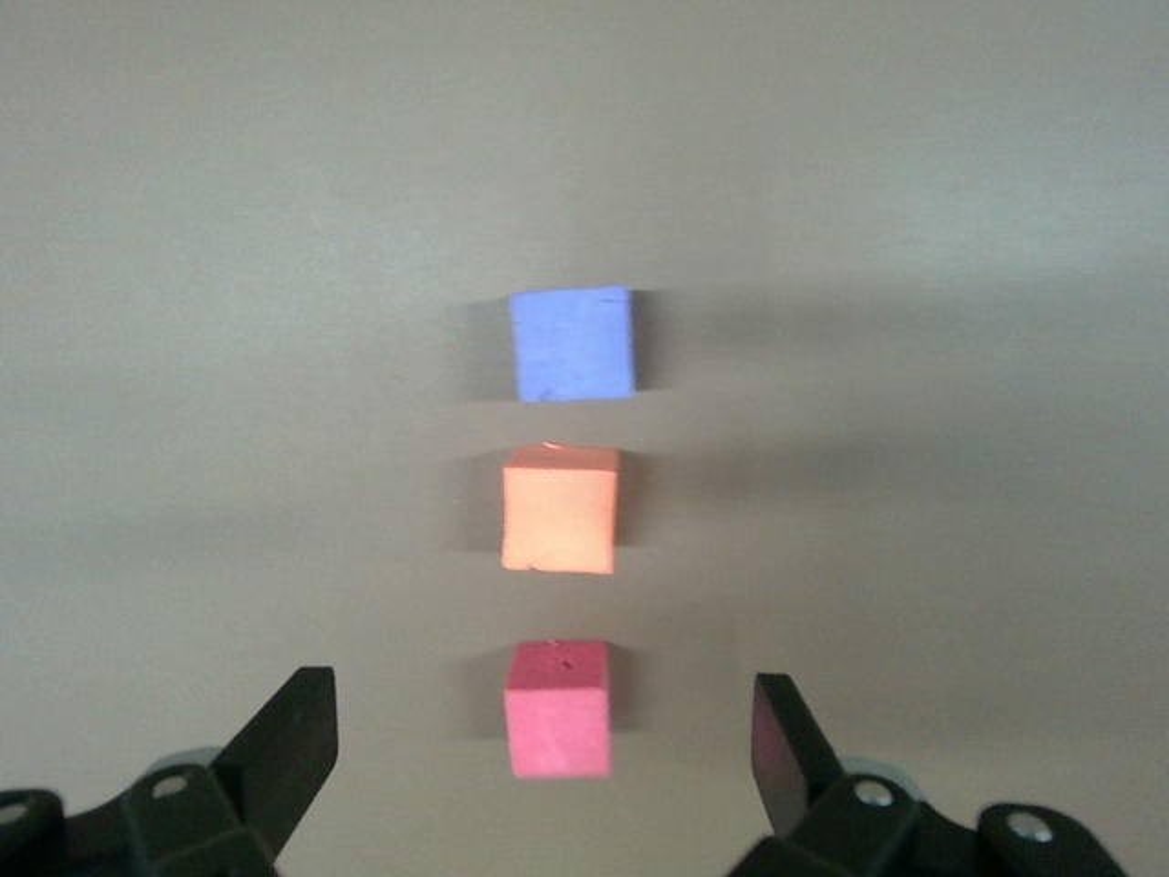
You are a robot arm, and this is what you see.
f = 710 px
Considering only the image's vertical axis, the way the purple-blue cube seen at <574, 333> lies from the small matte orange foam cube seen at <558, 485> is up.
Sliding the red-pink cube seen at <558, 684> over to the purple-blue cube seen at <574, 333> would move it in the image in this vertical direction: up.
